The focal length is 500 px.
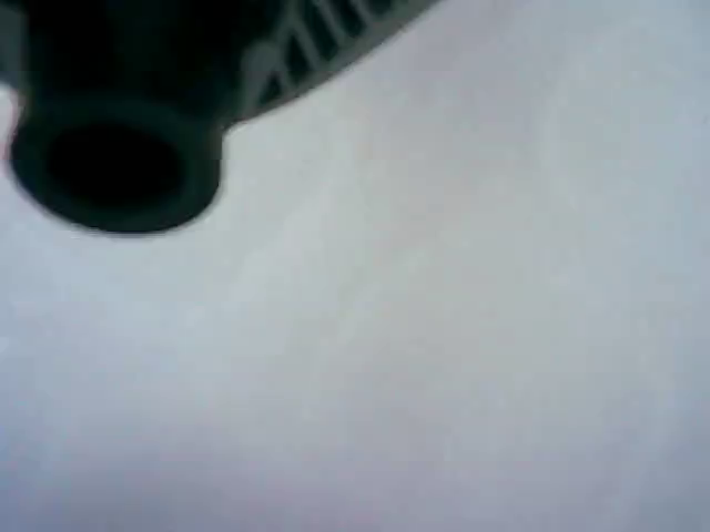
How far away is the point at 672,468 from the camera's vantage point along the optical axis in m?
0.235

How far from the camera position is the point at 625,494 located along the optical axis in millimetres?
241

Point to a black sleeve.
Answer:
(111, 167)

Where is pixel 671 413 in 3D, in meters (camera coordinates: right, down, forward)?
(0.144, 0.069, 0.225)

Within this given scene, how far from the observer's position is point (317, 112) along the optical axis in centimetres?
18.5

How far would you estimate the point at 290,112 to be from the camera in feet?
0.605

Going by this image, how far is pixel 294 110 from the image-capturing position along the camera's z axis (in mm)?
184

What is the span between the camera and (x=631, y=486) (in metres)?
0.239

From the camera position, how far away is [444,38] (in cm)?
17.5

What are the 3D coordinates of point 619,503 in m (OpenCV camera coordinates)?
(0.131, 0.118, 0.243)

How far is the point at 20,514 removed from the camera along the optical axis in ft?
0.850
